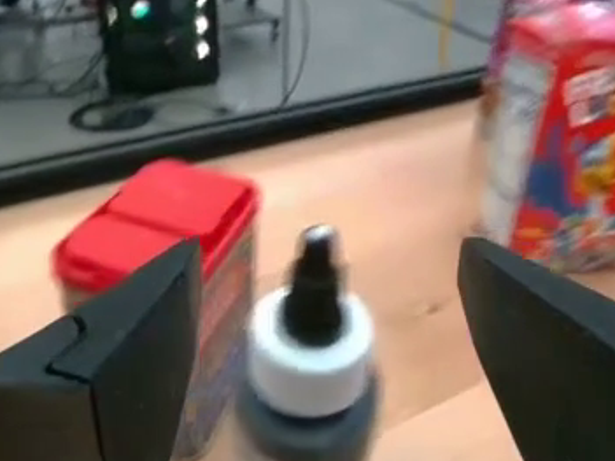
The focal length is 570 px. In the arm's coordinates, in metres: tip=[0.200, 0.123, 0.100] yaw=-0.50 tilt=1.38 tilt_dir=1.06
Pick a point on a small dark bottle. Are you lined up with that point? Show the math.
Small dark bottle: at (311, 347)
Where the gripper would land if it went straight down: (310, 361)
Offset right in the image ≈ -0.001 m
Offset up in the image ≈ 0.003 m
Image right, in the arm's axes = (cos(yaw), sin(yaw)) = (cos(-0.50), sin(-0.50)) = (0.878, -0.479)
Image up, in the arm's axes = (-sin(yaw), cos(yaw)) = (0.479, 0.878)
Move = offset right · image right + offset up · image up = -0.001 · (0.878, -0.479) + 0.003 · (0.479, 0.878) = (0.001, 0.003) m
Goal = tip + move = (0.200, 0.123) + (0.001, 0.003) = (0.201, 0.126) m
Distance to move = √(0.001² + 0.003²) = 0.003 m
Lined up (within 0.02 m)? 0.003 < 0.02, so yes
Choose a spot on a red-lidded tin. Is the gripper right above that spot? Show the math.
Red-lidded tin: at (169, 209)
Where the gripper would land if it went straight down: (310, 361)
Offset right in the image ≈ -0.043 m
Offset up in the image ≈ 0.066 m
Image right, in the arm's axes = (cos(yaw), sin(yaw)) = (cos(-0.50), sin(-0.50)) = (0.878, -0.479)
Image up, in the arm's axes = (-sin(yaw), cos(yaw)) = (0.479, 0.878)
Move = offset right · image right + offset up · image up = -0.043 · (0.878, -0.479) + 0.066 · (0.479, 0.878) = (-0.006, 0.079) m
Goal = tip + move = (0.200, 0.123) + (-0.006, 0.079) = (0.194, 0.202) m
Distance to move = √((-0.006)² + 0.079²) = 0.079 m
Lined up (within 0.02 m)? 0.079 ≥ 0.02, so no
